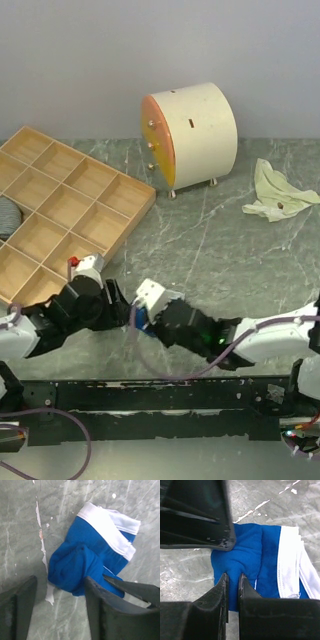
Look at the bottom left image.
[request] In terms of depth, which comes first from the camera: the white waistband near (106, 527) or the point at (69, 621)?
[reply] the white waistband near (106, 527)
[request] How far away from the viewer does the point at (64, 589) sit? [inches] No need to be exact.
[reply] 6 in
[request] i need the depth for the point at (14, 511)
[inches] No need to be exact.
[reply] 5 in
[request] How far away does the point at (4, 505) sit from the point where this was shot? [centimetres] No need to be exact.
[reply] 12 cm
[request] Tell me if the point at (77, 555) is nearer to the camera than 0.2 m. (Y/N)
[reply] Y
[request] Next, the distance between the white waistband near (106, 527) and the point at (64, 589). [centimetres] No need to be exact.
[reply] 8 cm
